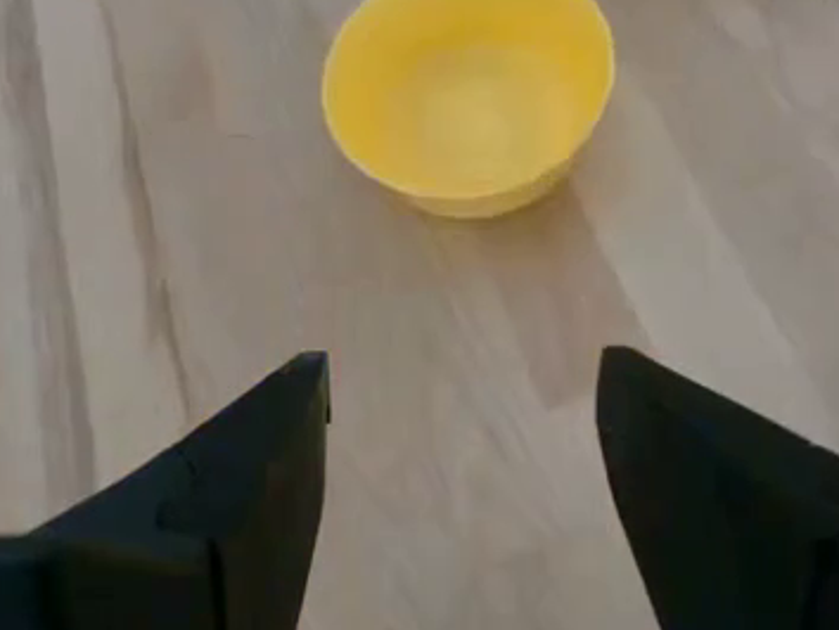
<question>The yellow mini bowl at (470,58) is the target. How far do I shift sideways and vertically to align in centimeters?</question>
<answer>right by 3.0 / up by 1.3</answer>
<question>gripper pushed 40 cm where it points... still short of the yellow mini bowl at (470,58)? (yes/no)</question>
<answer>no</answer>
